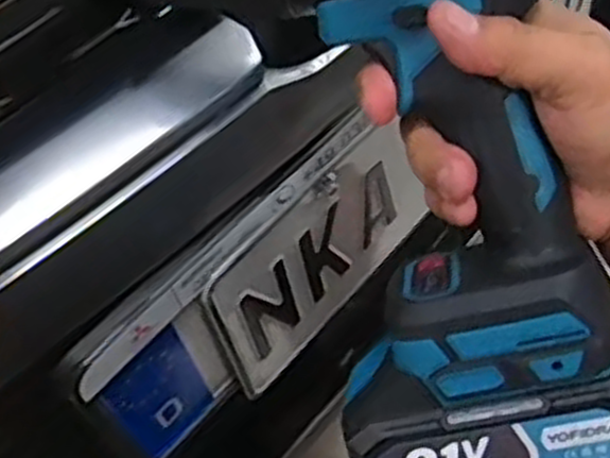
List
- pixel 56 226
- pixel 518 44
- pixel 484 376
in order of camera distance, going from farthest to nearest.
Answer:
pixel 56 226
pixel 484 376
pixel 518 44

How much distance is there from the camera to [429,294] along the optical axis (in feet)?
1.03

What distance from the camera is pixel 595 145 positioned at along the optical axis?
290 millimetres

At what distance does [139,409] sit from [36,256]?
90 mm

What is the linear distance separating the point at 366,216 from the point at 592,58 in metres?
0.23

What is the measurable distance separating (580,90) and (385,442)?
0.488ft

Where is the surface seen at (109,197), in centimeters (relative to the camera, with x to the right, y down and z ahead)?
(-9.0, -1.5, 40.6)

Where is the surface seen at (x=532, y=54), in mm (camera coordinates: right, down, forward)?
(76, -58, 277)

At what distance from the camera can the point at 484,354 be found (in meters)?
0.30

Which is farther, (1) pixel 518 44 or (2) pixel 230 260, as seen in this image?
(2) pixel 230 260

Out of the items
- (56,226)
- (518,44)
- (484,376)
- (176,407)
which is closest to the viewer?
(518,44)

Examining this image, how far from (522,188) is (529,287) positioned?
3.8 cm

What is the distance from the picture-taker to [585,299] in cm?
30.1

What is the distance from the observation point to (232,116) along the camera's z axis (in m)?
0.40

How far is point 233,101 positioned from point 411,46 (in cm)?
12.1

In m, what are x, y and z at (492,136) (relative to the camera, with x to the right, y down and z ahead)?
(0.069, -0.034, 0.305)

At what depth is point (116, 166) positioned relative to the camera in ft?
1.32

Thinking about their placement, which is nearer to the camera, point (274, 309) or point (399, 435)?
point (399, 435)

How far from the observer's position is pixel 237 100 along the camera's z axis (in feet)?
1.31

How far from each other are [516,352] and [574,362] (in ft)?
0.07

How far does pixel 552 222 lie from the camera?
316mm

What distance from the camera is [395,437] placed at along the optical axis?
317 millimetres

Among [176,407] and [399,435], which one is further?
[176,407]
